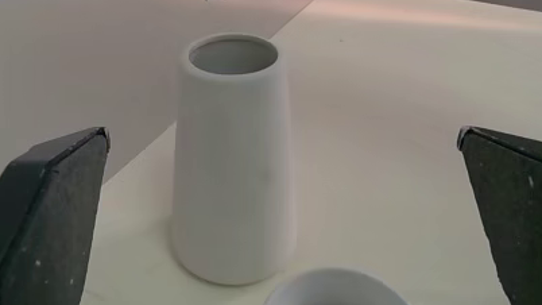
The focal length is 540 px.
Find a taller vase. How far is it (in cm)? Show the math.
Location: (233, 215)
Endpoints: (233, 34), (233, 284)
Size in the image = 284 - 34 = 250 px
Physical size ~ 14.1 cm
Depth = focal length * physical size / size in the image = 540 * 14.1 / 250 = 30.5 cm
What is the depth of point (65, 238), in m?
0.078
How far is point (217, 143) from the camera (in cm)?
26.7
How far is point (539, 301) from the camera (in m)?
0.078
